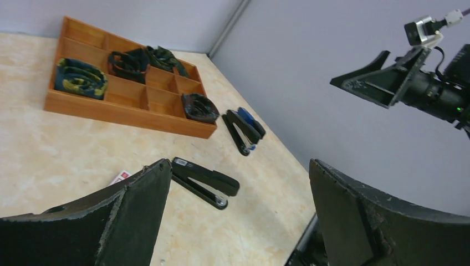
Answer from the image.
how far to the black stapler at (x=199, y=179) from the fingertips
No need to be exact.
13 inches, roughly.
